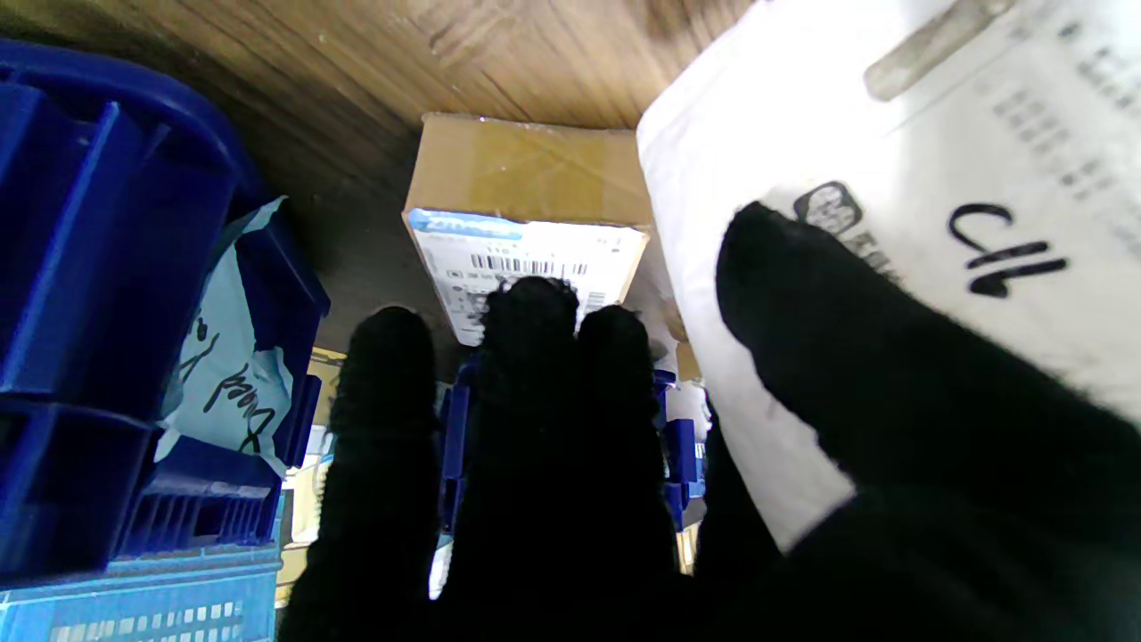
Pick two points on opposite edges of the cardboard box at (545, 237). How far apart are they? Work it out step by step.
True span: about 7.8 cm
Opposite edges: (405, 225), (643, 247)
Span in pixels = sqrt((643 - 405)^2 + (247 - 225)^2) = 239 px
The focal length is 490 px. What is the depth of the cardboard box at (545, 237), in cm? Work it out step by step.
Distance from the camera = focal length * true span / span in pixels = 490 * 7.8 / 239 = 16.0 cm
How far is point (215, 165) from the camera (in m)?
0.157
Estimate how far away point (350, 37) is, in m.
0.141
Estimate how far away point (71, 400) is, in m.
0.117
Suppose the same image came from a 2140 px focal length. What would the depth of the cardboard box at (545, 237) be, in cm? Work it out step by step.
Distance from the camera = focal length * true span / span in pixels = 2140 * 7.8 / 239 = 69.8 cm
